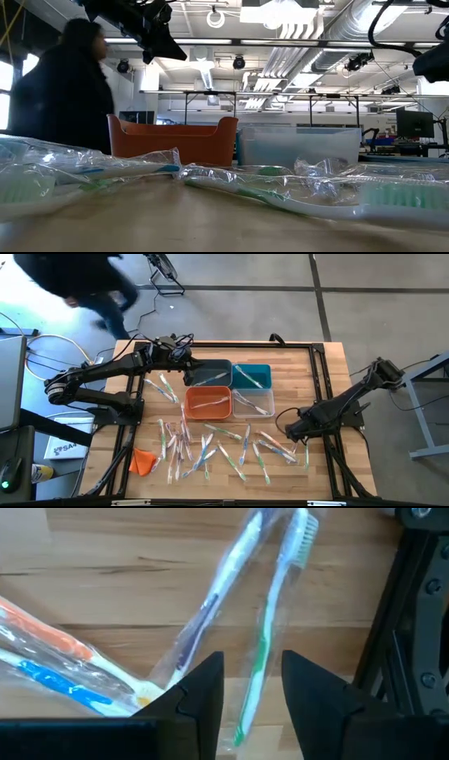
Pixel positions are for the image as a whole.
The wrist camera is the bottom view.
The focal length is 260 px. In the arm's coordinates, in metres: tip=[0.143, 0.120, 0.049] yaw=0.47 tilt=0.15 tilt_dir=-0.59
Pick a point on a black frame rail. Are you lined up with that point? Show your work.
Black frame rail: pixel (420, 632)
Going straight down, the gripper lands at: (241, 595)
Error right in the picture ≈ 0.107 m
Error up in the picture ≈ -0.015 m
Picture right, in the arm's axes = (cos(yaw), sin(yaw)) = (cos(0.47), sin(0.47)) = (0.892, 0.453)
Picture up, in the arm's axes = (-sin(yaw), cos(yaw)) = (-0.453, 0.892)
Move = error right × picture right + error up × picture up = 0.107 × (0.892, 0.453) + (-0.015) × (-0.453, 0.892) = (0.102, 0.035) m
Goal = tip + move = (0.143, 0.120) + (0.102, 0.035) = (0.245, 0.155) m
Length of the move = √(0.102² + 0.035²) = 0.108 m
Lined up (within 0.02 m)? 0.108 ≥ 0.02, so no
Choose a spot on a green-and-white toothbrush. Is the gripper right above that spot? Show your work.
Green-and-white toothbrush: pixel (268, 623)
Going straight down, the gripper lands at: (241, 595)
Error right in the picture ≈ 0.018 m
Error up in the picture ≈ -0.019 m
Picture right, in the arm's axes = (cos(yaw), sin(yaw)) = (cos(0.47), sin(0.47)) = (0.892, 0.453)
Picture up, in the arm's axes = (-sin(yaw), cos(yaw)) = (-0.453, 0.892)
Move = error right × picture right + error up × picture up = 0.018 × (0.892, 0.453) + (-0.019) × (-0.453, 0.892) = (0.025, -0.009) m
Goal = tip + move = (0.143, 0.120) + (0.025, -0.009) = (0.168, 0.111) m
Length of the move = √(0.025² + (-0.009)²) = 0.027 m
Lined up (within 0.02 m)? 0.027 ≥ 0.02, so no
